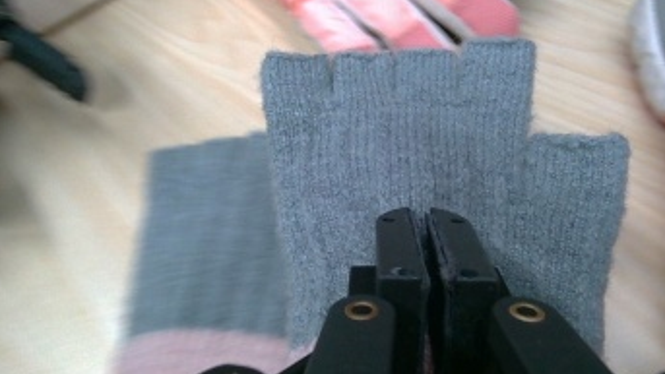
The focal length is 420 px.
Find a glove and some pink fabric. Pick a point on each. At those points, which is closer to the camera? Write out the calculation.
Glove: at (365, 14), depth ≈ 20.9 cm
Pink fabric: at (167, 355), depth ≈ 16.4 cm
Depths: 16.4 < 20.9
Answer: pink fabric
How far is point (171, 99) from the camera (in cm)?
23.5
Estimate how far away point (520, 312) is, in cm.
7.1
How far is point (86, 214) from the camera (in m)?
0.204
